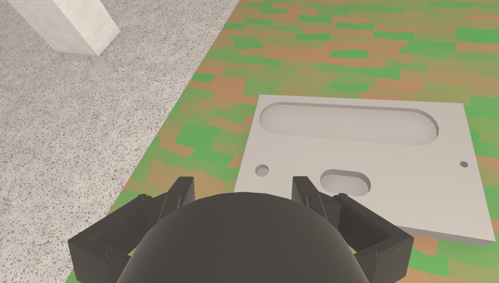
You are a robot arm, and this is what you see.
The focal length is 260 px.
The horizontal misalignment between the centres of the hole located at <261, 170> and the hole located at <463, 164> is 0.14 m.
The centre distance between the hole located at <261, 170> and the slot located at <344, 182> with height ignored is 0.06 m.
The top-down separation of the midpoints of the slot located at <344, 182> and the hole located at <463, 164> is 0.08 m.
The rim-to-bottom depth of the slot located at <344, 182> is 0.01 m.
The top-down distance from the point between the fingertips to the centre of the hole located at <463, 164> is 0.15 m.
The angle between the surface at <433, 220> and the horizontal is 0°.
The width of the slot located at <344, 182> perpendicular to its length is 0.02 m.
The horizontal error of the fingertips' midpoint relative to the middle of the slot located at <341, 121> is 0.10 m.
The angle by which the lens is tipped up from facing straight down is 35°.
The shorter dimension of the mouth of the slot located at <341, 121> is 0.03 m.
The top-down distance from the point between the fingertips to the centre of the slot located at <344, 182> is 0.07 m.
